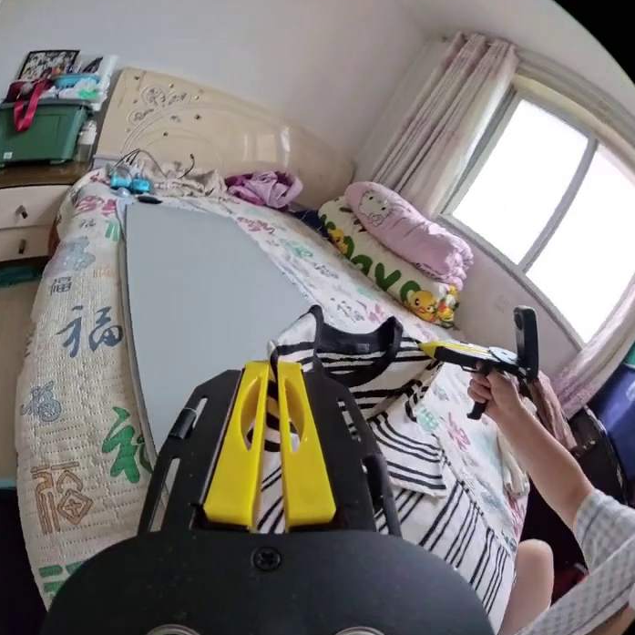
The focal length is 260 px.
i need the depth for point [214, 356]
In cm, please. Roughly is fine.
Looks like 42 cm.
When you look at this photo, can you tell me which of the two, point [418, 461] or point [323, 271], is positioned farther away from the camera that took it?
point [323, 271]
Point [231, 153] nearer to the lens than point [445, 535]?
no
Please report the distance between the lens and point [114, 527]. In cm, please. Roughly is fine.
Around 15 cm.
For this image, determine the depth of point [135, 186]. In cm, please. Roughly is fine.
Around 93 cm.
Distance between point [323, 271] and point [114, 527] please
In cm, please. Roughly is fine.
It comes to 112 cm.
